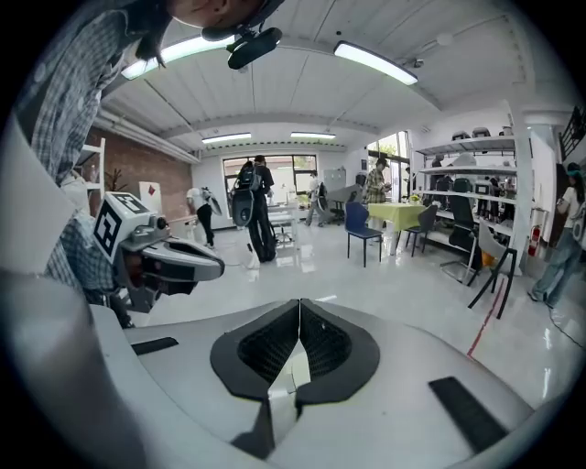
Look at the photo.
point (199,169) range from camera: 408 centimeters.
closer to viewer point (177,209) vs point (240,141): Point (177,209).
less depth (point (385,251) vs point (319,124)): Point (385,251).
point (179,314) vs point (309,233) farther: Point (309,233).
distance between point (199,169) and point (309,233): 447 centimeters.
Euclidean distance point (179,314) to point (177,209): 354 centimeters.
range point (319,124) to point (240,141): 260 centimeters.
